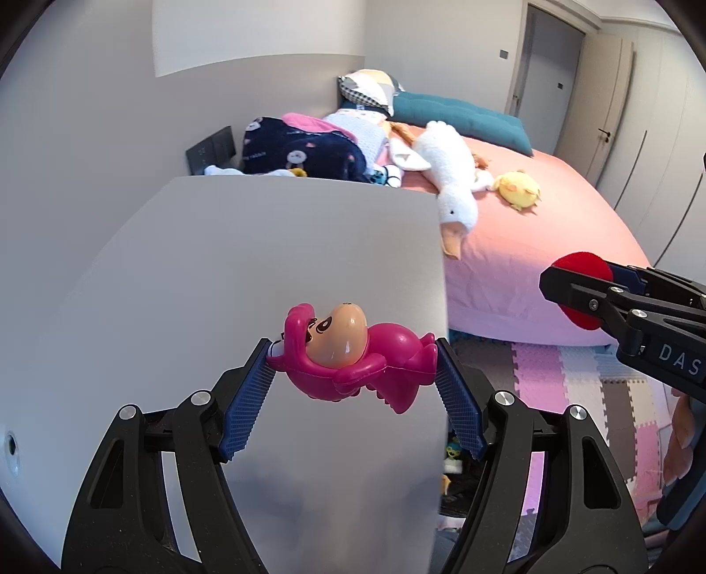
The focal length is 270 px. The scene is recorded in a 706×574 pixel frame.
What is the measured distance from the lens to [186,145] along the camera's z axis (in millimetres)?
439

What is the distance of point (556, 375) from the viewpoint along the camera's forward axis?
3.085 ft

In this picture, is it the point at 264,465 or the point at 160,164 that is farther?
the point at 160,164

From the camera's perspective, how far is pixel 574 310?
0.108 metres

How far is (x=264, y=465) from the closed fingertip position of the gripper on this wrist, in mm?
114

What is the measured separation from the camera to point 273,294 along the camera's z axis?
254mm

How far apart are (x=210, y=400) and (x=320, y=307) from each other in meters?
0.178

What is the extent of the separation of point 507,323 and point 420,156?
0.760 metres

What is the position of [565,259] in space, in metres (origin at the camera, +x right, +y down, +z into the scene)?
(0.119, -0.012, 0.120)

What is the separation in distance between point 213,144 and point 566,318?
1.345 m

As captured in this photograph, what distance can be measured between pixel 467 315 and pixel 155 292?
97.4 centimetres

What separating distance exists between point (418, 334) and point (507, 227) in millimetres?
834

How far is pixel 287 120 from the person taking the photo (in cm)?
59.1

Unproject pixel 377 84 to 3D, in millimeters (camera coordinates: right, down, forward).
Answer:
(149, -1318, 1477)

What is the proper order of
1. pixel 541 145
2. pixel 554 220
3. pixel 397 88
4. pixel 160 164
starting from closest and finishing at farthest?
pixel 160 164, pixel 554 220, pixel 397 88, pixel 541 145

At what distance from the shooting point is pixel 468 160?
98.9 centimetres

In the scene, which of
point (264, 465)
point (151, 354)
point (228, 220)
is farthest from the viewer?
point (228, 220)

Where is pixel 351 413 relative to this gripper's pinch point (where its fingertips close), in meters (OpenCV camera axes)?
(-0.002, 0.062, 0.052)

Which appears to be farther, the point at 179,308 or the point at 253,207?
the point at 253,207

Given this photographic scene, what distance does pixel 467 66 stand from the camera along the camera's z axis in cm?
194.1

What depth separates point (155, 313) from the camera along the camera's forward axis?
0.226 metres

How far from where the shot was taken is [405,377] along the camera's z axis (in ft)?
0.318

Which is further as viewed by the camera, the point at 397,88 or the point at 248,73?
the point at 397,88

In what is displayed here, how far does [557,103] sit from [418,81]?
241.9cm

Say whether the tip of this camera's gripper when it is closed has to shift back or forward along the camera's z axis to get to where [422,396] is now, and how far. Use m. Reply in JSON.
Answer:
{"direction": "forward", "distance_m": 0.063}

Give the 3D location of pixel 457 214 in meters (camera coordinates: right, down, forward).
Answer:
(0.302, -0.196, 0.748)

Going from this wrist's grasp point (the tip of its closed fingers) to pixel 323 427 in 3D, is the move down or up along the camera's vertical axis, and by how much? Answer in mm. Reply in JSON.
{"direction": "down", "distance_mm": 70}
